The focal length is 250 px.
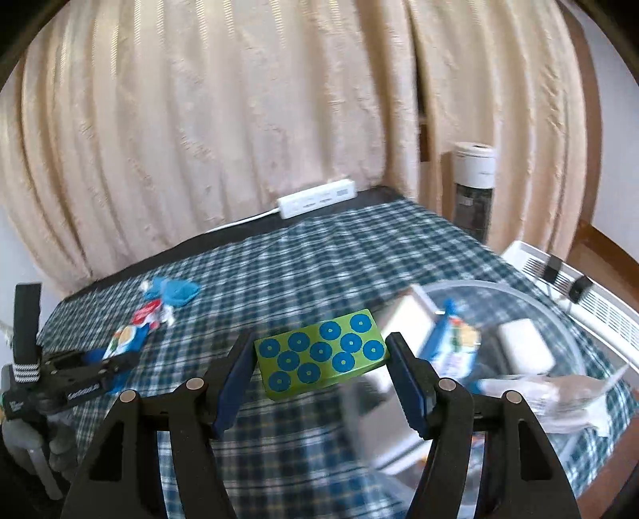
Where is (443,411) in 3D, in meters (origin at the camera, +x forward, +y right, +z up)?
(0.063, 0.040, -0.045)

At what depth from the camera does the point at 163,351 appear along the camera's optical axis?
27.5 centimetres

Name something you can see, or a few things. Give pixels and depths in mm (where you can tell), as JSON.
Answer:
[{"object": "clear bin", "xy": [493, 307]}, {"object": "green dotted block", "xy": [320, 354], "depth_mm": 107}]

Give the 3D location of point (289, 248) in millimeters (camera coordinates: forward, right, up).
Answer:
(434, -55, 40)

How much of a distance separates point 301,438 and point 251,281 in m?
0.25

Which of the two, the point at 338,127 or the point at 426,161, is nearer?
the point at 338,127

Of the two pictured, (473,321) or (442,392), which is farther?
(473,321)

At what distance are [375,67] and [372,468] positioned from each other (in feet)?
2.23

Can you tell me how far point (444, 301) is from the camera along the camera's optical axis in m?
0.21

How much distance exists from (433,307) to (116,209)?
69.1 centimetres

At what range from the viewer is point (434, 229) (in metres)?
0.39

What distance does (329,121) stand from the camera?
46.5 centimetres

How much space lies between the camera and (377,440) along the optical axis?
122 millimetres

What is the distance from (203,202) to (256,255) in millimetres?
220

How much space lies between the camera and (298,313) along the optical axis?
0.29m

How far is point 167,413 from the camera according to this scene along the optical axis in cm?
5.9

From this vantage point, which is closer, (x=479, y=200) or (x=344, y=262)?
(x=344, y=262)

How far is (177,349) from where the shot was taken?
0.28 meters
